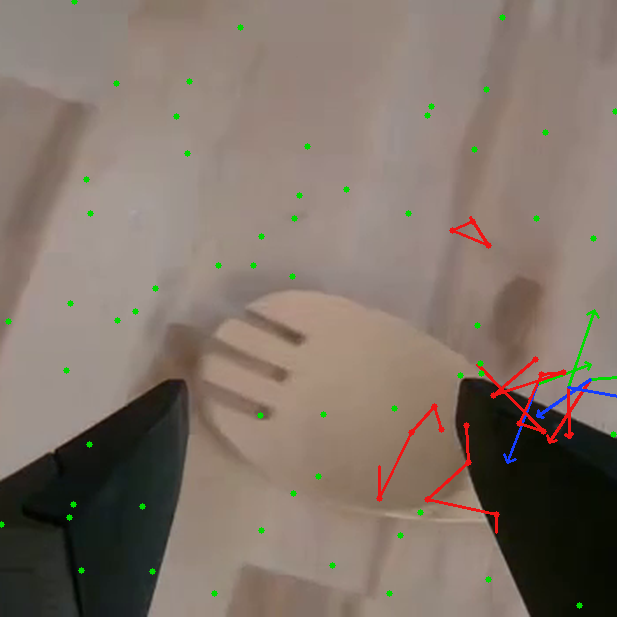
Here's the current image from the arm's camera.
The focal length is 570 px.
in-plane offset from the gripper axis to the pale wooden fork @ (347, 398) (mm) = right by 11, down by 37
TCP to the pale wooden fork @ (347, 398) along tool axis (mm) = 63
